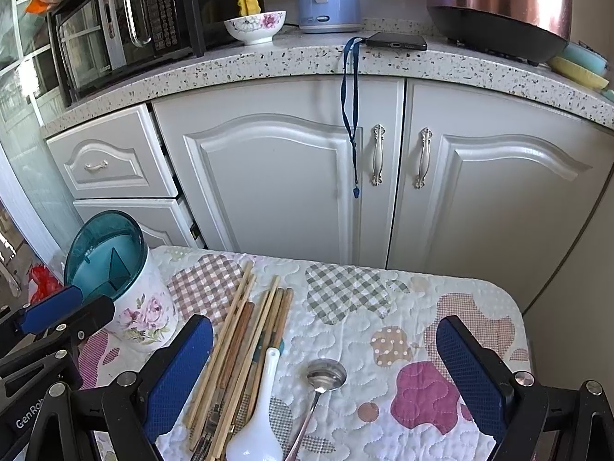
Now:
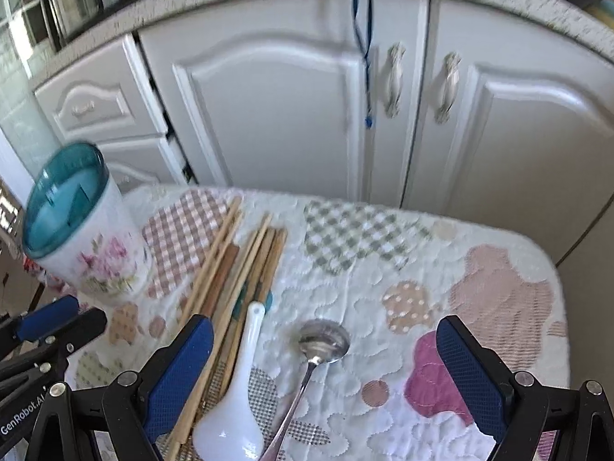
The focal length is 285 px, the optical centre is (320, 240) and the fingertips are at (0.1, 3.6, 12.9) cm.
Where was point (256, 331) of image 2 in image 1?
[273, 369]
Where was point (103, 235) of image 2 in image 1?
[146, 295]
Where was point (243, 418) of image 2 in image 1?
[265, 436]
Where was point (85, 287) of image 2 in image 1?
[125, 335]
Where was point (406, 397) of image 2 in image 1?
[392, 414]
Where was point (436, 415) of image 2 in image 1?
[417, 426]
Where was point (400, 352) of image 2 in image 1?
[386, 381]
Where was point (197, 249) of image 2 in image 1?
[218, 306]
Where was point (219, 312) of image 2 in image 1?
[242, 356]
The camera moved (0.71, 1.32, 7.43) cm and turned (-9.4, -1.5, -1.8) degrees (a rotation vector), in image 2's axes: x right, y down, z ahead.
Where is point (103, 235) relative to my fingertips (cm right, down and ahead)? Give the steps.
Match in image 1: (146, 295)
Lens distortion: too large to triangulate
Estimated depth ≈ 19.2 cm
Right of the camera ≈ -18.6 cm
Down from the camera ≈ -0.5 cm
Offset = (right, down, depth) - fingertips = (-18.6, -0.5, 19.2) - (0.1, 3.6, 12.9) = (-18.7, -4.1, 6.3) cm
Between the fingers? no
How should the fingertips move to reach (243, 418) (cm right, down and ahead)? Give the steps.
Match in image 1: (265, 436)
Lens distortion: too large to triangulate
Estimated depth ≈ 18.1 cm
Right of the camera ≈ -5.9 cm
Down from the camera ≈ 13.6 cm
Offset = (right, down, depth) - fingertips = (-5.9, 13.6, 18.1) - (0.1, 3.6, 12.9) = (-6.0, 10.0, 5.2) cm
Between the fingers? no
